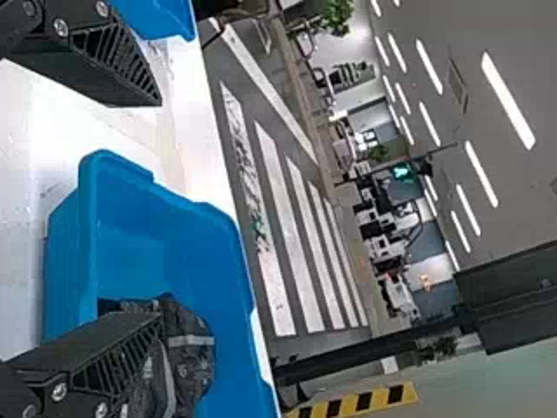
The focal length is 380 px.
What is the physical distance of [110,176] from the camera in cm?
32.2

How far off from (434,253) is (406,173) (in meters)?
1.939

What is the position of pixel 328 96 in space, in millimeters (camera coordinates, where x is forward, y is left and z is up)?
(7201, -959, 2159)

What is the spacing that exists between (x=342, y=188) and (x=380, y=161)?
93.6 cm

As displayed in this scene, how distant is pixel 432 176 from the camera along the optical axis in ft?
24.978

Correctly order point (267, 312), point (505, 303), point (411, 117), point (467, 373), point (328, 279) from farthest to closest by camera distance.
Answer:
1. point (411, 117)
2. point (328, 279)
3. point (267, 312)
4. point (467, 373)
5. point (505, 303)

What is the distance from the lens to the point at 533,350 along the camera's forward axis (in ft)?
6.549

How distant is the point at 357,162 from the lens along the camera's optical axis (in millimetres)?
7442

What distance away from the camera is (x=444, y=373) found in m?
2.128

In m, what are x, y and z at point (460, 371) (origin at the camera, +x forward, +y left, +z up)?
(2.054, -1.017, -0.911)

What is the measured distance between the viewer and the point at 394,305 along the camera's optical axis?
8.360m

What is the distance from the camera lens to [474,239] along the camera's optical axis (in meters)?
7.618

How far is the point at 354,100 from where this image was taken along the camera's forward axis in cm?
719.9

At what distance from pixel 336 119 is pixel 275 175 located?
3.725 meters

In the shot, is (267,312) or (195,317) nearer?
(195,317)

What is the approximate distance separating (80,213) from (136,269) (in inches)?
5.82

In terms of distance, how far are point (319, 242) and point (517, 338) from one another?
11.114 feet

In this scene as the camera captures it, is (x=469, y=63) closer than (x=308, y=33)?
Yes

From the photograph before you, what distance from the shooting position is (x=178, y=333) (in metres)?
0.337

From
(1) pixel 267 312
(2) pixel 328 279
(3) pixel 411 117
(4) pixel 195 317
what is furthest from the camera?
(3) pixel 411 117

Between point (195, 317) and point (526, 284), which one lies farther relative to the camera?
point (526, 284)

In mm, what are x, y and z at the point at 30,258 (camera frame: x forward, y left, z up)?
(301, 191, -38)

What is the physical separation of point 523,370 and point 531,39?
290.4 centimetres
